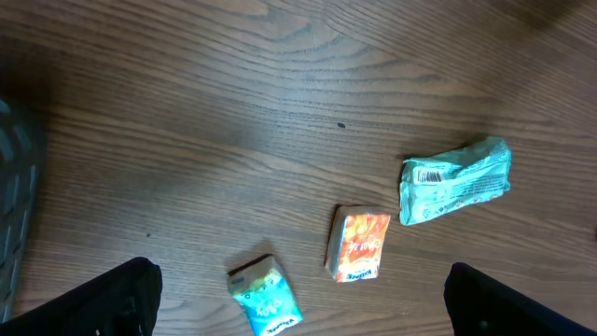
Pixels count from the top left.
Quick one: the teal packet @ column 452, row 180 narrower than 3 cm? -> no
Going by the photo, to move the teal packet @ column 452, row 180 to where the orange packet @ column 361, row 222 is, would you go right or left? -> left
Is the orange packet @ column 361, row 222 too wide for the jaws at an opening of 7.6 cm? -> no
